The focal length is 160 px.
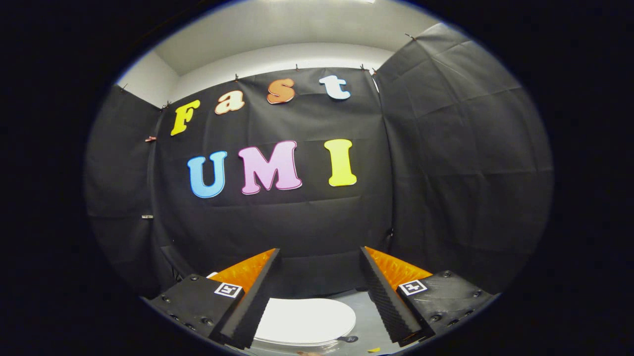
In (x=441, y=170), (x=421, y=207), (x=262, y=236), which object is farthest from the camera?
(x=262, y=236)

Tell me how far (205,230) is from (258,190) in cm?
53.6

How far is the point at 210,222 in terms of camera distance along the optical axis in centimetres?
81.5

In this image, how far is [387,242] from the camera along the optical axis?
0.885 metres

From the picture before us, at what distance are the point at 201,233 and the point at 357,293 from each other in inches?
50.06

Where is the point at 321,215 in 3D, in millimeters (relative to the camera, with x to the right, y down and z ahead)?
(-2, 218, 866)

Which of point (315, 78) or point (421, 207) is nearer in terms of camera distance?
point (421, 207)

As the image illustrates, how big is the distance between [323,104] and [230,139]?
65.9 cm

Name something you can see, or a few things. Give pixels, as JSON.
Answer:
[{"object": "white toilet lid", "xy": [304, 320]}, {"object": "small yellow scrap", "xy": [374, 350]}, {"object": "small dark fitting", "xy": [350, 339]}]

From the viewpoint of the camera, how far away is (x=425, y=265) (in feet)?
2.098

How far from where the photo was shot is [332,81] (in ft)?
3.087

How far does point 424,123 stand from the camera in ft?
2.079

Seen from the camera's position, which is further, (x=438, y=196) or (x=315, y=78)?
(x=315, y=78)

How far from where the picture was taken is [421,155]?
0.692m

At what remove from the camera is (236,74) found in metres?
0.927

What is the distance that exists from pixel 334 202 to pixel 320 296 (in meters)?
0.837

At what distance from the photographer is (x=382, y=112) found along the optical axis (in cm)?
92.4

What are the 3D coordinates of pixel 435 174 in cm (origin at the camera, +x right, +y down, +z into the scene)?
(54.0, -3.4, 61.3)
